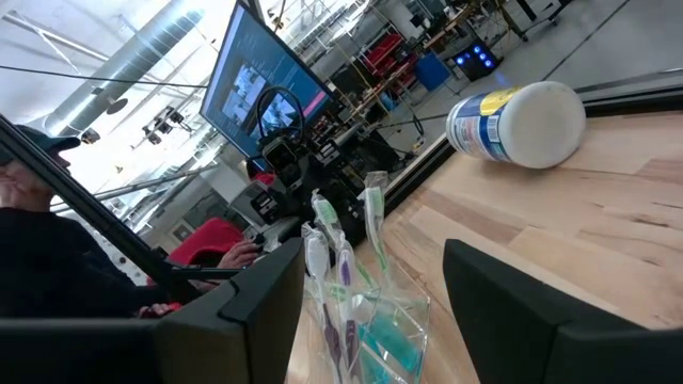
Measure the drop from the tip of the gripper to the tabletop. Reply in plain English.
The drop is 20.2 cm.

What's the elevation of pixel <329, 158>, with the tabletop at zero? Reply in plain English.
It's 19.0 cm up.

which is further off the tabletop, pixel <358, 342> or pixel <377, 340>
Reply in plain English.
Pixel <358, 342> is higher.

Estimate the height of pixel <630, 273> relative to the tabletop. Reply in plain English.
Its height is 0.0 cm.

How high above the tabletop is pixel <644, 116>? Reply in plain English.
Its height is 0.0 cm.

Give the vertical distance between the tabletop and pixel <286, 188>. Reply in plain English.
It's 20.4 cm up.

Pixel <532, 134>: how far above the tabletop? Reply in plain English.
It's 5.9 cm up.

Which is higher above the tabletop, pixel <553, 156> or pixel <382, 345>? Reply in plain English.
It's pixel <382, 345>.

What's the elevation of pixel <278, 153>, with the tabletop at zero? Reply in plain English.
It's 25.5 cm up.

